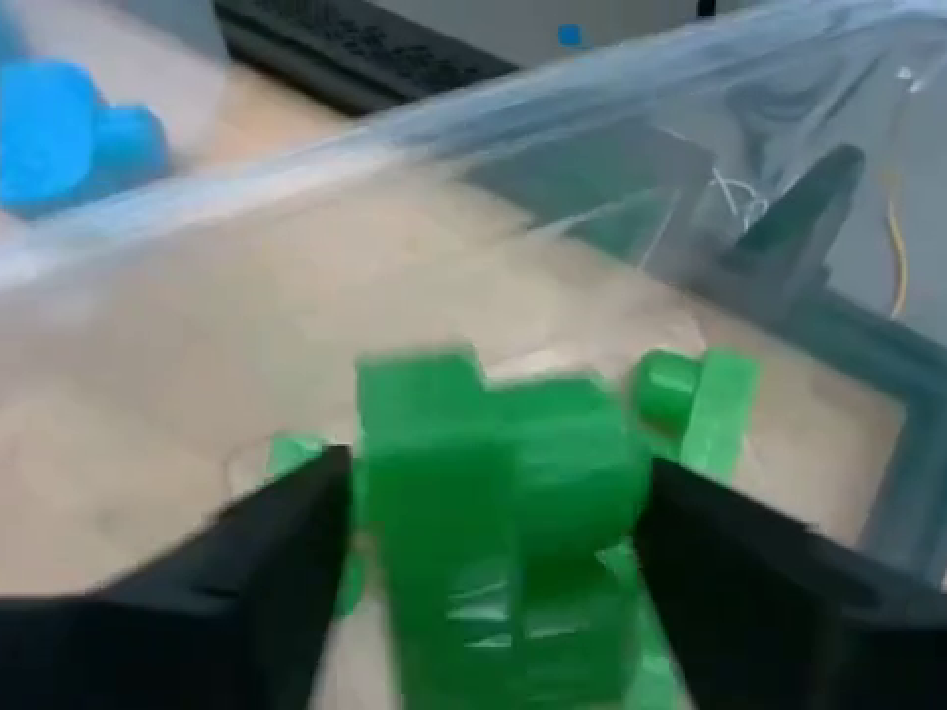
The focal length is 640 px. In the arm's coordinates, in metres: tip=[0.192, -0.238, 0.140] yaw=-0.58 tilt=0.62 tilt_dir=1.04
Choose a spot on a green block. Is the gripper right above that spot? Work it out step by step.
Green block: at (490, 474)
Where the gripper would land: (499, 464)
Offset right in the picture ≈ -0.004 m
Offset up in the picture ≈ -0.004 m
Picture right, in the arm's axes = (cos(yaw), sin(yaw)) = (cos(-0.58), sin(-0.58)) = (0.836, -0.548)
Picture up, in the arm's axes = (-sin(yaw), cos(yaw)) = (0.548, 0.836)
Move = offset right * picture right + offset up * picture up = -0.004 * (0.836, -0.548) + (-0.004) * (0.548, 0.836) = (-0.006, -0.001) m
New position = tip + move = (0.192, -0.238) + (-0.006, -0.001) = (0.186, -0.239) m
Distance to move = sqrt((-0.006)^2 + (-0.001)^2) = 0.006 m
Lined up (within 0.02 m)? 0.006 < 0.02, so yes
